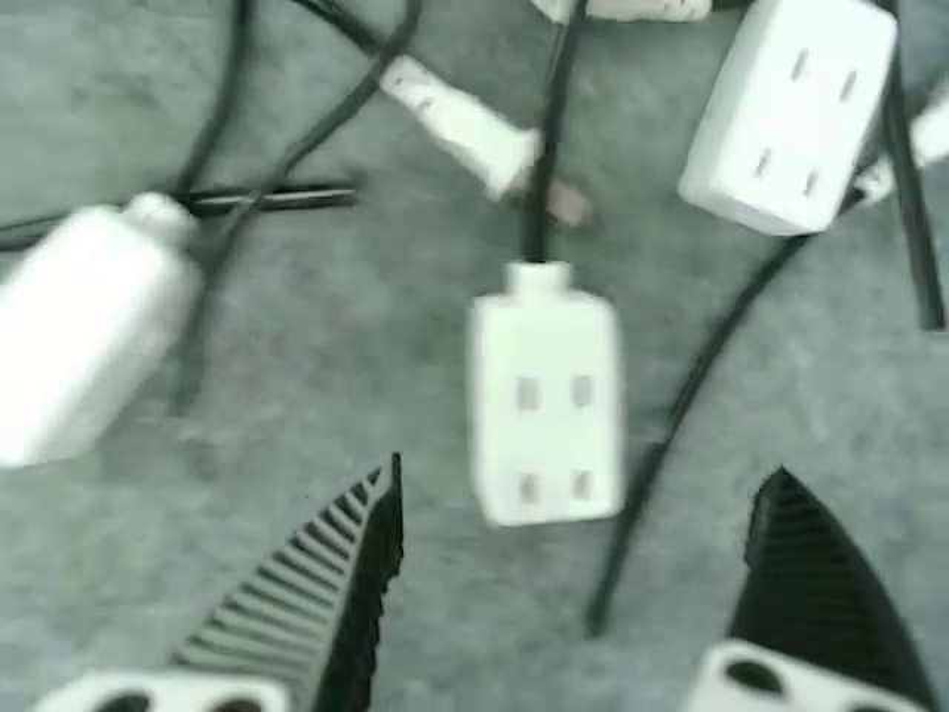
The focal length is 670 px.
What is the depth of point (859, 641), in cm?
7.5
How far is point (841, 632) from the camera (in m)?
0.076
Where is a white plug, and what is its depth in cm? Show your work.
Position in the image: (802, 80)
Opposite edges: (718, 80), (865, 136)
Size in pixels = sqrt((865 - 718)^2 + (136 - 80)^2) = 157 px
Physical size: about 3.3 cm
Distance = focal length * physical size / size in pixels = 670 * 3.3 / 157 = 14.1 cm
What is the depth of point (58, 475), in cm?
15.0
